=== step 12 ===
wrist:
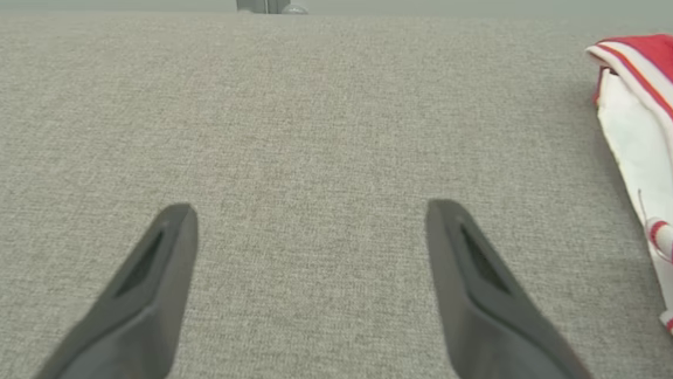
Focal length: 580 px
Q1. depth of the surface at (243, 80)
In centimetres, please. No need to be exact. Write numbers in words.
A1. thirty-three centimetres

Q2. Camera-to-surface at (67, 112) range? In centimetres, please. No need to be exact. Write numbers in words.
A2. thirty centimetres

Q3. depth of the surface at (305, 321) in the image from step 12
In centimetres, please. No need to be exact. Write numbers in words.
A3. twenty-one centimetres

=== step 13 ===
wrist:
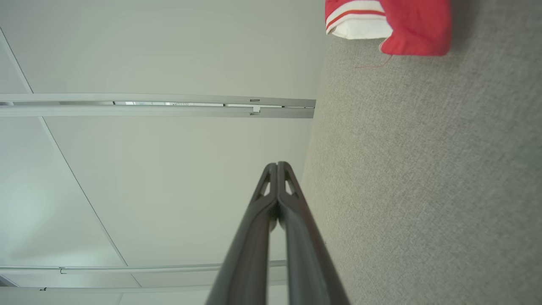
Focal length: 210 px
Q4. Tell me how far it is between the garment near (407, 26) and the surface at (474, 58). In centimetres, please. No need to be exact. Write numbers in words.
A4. five centimetres

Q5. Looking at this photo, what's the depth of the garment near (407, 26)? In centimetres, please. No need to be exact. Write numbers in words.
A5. twelve centimetres

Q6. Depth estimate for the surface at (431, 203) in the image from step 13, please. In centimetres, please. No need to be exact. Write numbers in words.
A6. fifteen centimetres

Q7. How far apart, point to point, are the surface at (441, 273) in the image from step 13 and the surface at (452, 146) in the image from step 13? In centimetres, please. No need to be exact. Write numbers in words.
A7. nine centimetres

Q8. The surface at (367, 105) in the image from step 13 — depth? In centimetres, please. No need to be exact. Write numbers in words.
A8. twenty-four centimetres

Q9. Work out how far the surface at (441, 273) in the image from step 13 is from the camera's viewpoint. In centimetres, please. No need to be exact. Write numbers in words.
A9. fourteen centimetres

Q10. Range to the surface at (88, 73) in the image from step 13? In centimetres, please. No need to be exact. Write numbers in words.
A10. fifty-eight centimetres

